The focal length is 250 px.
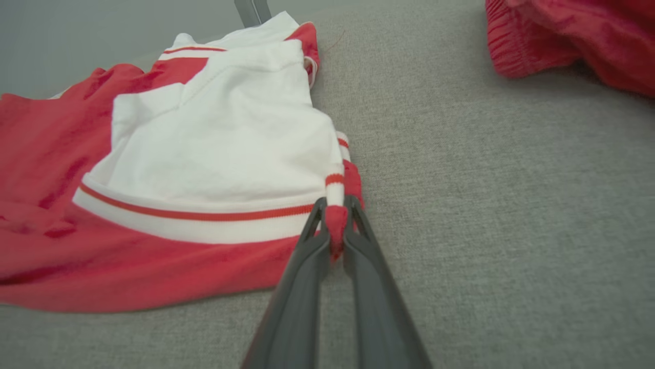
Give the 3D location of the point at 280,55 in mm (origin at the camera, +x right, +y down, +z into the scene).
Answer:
(-29, -80, 155)

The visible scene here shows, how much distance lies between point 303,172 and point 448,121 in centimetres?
8.9

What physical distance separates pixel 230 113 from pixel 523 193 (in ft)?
0.485

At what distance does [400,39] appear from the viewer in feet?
0.671

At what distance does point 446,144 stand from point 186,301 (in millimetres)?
148

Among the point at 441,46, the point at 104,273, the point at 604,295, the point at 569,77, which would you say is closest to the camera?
the point at 604,295

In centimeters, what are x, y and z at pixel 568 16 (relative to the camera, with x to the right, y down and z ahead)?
(10.9, -7.6, 10.7)

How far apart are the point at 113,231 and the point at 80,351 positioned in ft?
0.187

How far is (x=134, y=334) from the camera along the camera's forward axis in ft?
0.366

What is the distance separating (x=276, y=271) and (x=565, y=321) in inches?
4.25

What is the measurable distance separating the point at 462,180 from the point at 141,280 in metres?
0.158

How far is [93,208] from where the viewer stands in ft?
0.414

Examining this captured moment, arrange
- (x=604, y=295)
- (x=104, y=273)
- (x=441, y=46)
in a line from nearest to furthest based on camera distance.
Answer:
(x=604, y=295) → (x=104, y=273) → (x=441, y=46)

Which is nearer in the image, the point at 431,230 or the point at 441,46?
the point at 431,230

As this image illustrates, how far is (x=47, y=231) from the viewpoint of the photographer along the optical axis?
13.4 cm

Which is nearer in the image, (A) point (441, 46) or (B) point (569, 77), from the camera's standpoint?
(B) point (569, 77)

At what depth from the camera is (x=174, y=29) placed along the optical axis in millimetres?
612

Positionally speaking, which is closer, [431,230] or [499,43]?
[431,230]

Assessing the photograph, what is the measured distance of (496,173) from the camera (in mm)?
119

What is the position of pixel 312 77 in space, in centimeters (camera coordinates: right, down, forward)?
(-1.0, -7.7, 18.0)

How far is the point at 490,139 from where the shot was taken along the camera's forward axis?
0.130 metres

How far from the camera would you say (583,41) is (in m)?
0.114

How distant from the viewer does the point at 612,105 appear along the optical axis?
12.8cm
